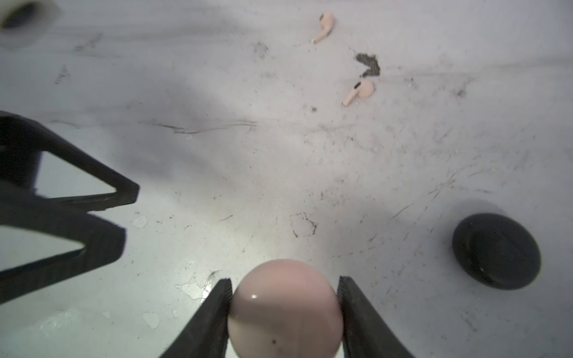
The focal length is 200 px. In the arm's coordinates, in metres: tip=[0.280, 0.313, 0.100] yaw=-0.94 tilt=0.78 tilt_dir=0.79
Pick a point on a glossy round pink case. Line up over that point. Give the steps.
Glossy round pink case: pixel (285, 309)
Going straight down, the gripper lands at: (284, 289)
Error right in the image ≈ 0.003 m
Error up in the image ≈ -0.002 m
Image right, in the arm's axes = (cos(yaw), sin(yaw)) = (cos(-0.94), sin(-0.94)) = (0.590, -0.808)
Image up, in the arm's axes = (-sin(yaw), cos(yaw)) = (0.808, 0.590)
Move = error right · image right + error up · image up = 0.003 · (0.590, -0.808) + (-0.002) · (0.808, 0.590) = (0.000, -0.004) m
New position = tip + move = (0.280, 0.313) + (0.000, -0.004) = (0.280, 0.309) m
Distance to move = √(0.000² + (-0.004)²) = 0.004 m
Lined up before the move (within 0.02 m)? 0.004 < 0.02, so yes
